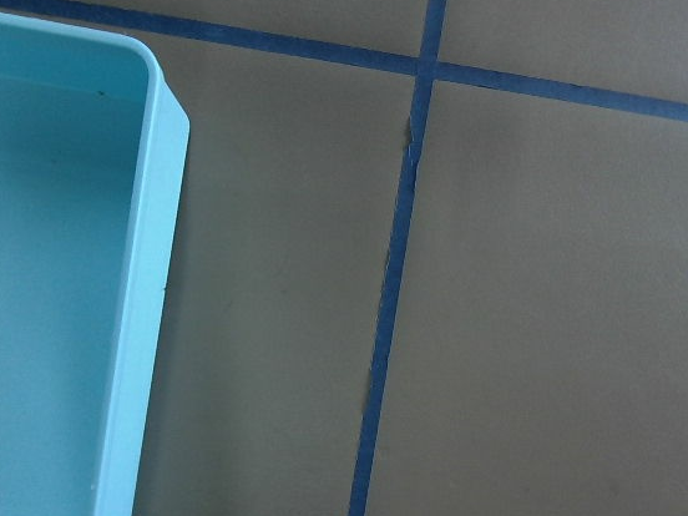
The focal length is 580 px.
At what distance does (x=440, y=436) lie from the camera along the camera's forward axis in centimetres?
35.4

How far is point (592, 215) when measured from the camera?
0.348 metres

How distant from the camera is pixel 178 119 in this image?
29.2cm

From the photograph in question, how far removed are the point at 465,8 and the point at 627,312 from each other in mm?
208

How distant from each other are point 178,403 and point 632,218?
0.970ft

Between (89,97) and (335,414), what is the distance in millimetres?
230

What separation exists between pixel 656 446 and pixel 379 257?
0.215 meters

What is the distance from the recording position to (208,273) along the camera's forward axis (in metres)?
0.338

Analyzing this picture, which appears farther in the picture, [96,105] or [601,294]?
[601,294]

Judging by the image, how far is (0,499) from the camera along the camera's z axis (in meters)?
0.336

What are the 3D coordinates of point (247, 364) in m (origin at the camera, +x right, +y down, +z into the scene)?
(-0.058, 0.064, 0.344)

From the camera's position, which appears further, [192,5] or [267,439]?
[267,439]

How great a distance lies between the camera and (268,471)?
35.0cm

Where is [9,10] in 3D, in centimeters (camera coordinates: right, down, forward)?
(-18.5, -13.7, 32.2)

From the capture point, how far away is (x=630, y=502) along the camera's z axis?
1.192 feet

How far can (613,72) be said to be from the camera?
0.342 metres

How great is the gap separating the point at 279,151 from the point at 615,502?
304 millimetres

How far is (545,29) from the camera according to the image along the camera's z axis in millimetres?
338

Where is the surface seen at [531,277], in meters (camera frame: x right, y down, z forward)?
(0.114, 0.012, 0.349)

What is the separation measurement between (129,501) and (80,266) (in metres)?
0.139
